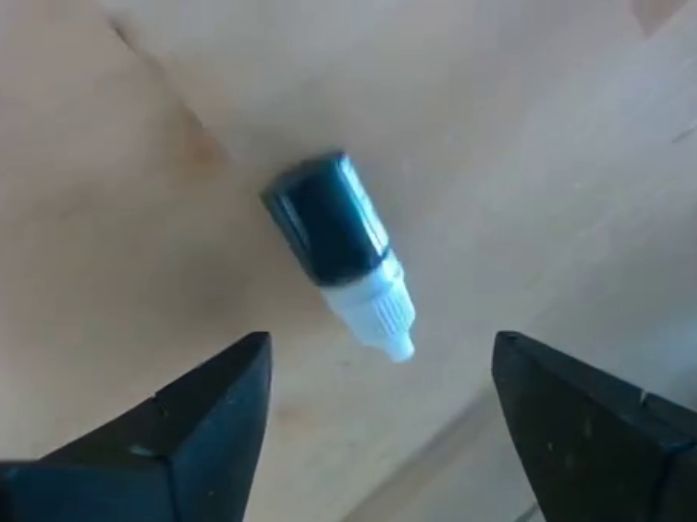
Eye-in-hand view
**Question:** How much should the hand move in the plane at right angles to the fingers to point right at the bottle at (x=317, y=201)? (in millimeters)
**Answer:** 17mm to the left, 35mm up.

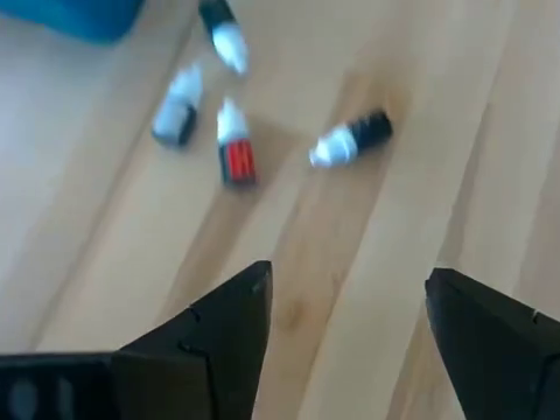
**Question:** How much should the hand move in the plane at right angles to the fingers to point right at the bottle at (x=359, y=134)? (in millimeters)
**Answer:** 13mm to the right, 24mm up.

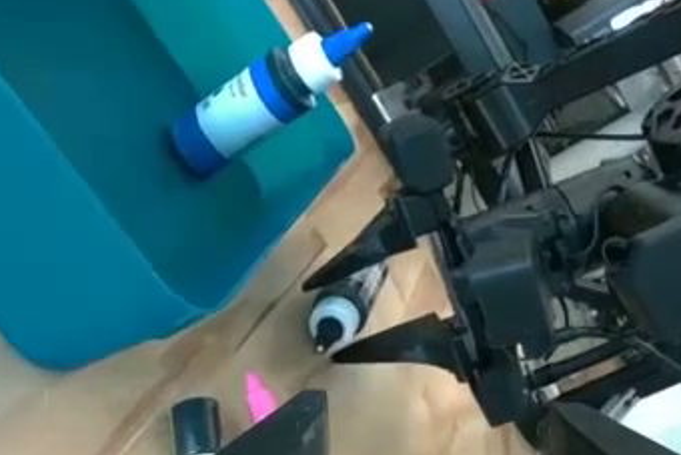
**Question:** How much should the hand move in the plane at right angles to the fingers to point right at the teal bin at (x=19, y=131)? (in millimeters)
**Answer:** 102mm to the left, 42mm up.

